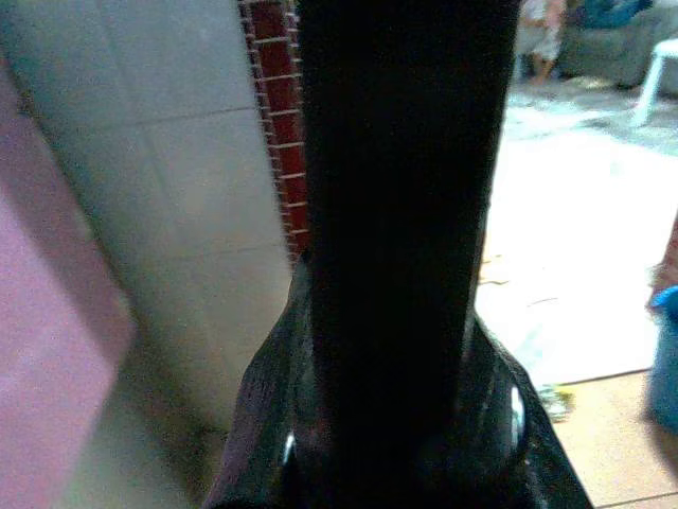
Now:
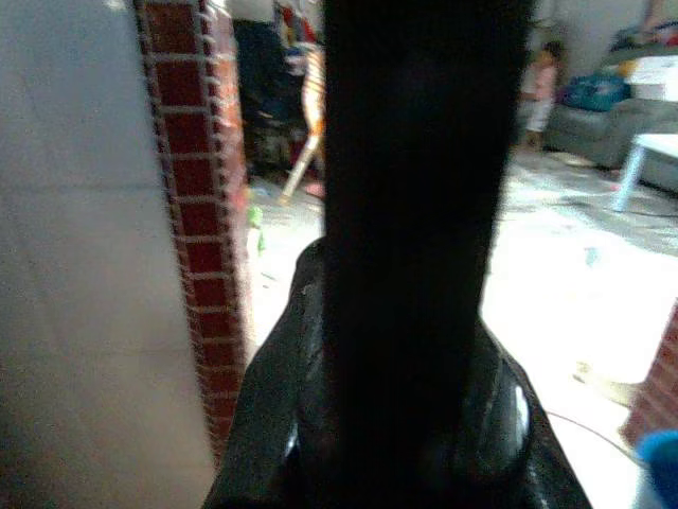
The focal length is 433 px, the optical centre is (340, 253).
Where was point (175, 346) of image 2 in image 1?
[272, 240]
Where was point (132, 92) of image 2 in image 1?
[234, 32]
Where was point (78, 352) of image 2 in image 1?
[200, 254]
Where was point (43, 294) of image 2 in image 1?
[173, 207]
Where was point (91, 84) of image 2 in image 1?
[204, 30]
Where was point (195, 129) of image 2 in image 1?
[281, 56]
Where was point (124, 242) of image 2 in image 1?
[231, 156]
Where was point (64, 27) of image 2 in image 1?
out of view
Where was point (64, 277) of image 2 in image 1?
[187, 191]
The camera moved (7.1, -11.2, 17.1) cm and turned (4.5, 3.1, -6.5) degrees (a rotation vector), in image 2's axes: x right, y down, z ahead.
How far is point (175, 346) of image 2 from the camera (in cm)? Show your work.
Same point in image 1: (272, 240)
Lens distortion: small
Corrected for the turn = (272, 240) rotated by (-4.5, -3.1, 6.5) degrees = (248, 265)
Shift in y = 265 - 346 = -81 px
Pixels from centre = 265 - 253 = 12 px
Depth = (focal length * move down - pixels from centre * move ahead) / shift = (433 * (-11.2) - 12 * 17.1) / (-81) = (-4849.6 - 205.2) / (-81) = -5054.8 / (-81) = 62.4 cm
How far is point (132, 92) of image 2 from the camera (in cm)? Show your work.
Same point in image 1: (234, 32)
Lens distortion: small
Corrected for the turn = (234, 32) rotated by (-4.5, -3.1, 6.5) degrees = (237, 59)
Shift in x = 237 - 132 = 105 px
Pixels from centre = 237 - 340 = -103 px
Depth = (focal length * move right - pixels from centre * move ahead) / shift = (433 * 7.1 - (-103) * 17.1) / 105 = (3074.3 - (-1761.3)) / 105 = 4835.6 / 105 = 46.1 cm
